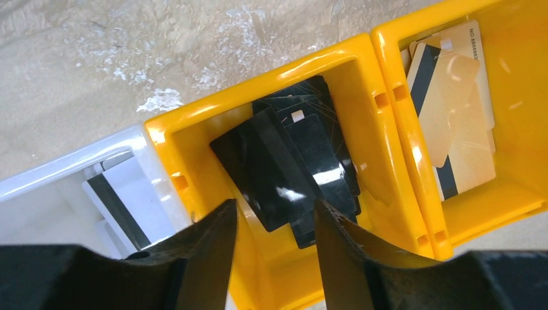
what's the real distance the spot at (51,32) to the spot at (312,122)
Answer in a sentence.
That's roughly 190 mm.

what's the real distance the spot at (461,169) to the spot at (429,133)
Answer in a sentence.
That's roughly 46 mm.

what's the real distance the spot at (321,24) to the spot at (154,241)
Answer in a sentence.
That's roughly 208 mm.

